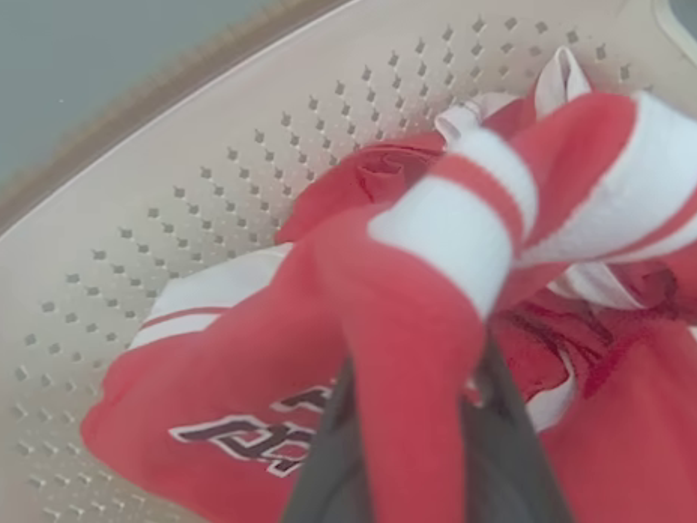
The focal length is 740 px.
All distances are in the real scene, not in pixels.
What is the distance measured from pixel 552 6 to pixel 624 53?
33mm

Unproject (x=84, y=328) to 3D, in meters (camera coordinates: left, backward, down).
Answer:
(0.103, -0.304, 0.026)

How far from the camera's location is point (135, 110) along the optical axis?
25.2 centimetres

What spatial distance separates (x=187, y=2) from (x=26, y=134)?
11.9cm

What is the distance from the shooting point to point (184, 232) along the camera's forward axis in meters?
0.32

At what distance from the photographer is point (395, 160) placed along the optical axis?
347mm

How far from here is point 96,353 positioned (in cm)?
31.6

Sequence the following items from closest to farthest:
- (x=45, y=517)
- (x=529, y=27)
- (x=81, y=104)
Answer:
(x=45, y=517), (x=529, y=27), (x=81, y=104)

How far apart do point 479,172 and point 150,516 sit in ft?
0.92

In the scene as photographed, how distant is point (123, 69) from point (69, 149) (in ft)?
0.68

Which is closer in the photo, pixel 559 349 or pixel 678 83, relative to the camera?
pixel 678 83

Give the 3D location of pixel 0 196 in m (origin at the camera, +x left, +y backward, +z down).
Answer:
(0.109, -0.245, -0.021)

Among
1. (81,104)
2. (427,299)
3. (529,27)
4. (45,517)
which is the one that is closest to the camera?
(427,299)

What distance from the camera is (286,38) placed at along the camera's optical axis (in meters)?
0.26

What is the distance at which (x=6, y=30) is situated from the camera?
1.495 ft

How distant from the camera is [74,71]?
442 millimetres

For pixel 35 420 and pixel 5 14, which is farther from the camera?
pixel 5 14

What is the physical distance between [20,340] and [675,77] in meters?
0.26

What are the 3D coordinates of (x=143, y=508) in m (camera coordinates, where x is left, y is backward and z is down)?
(0.083, -0.315, 0.102)

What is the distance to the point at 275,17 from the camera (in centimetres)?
25.5

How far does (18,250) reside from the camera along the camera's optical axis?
0.26 meters

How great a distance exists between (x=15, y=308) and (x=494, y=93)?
0.21 m

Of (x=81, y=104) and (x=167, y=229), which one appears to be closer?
(x=167, y=229)
